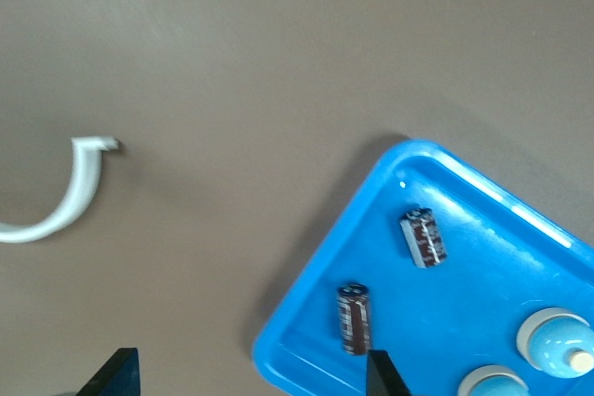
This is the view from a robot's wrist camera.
### Quick check: is the hand left or right of the dark brown capacitor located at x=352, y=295 in the frame?
A) left B) right
A

### If the robot picked up the dark brown capacitor, which horizontal direction would it need to carry it to reach the tray located at x=448, y=319?
A) left B) right
B

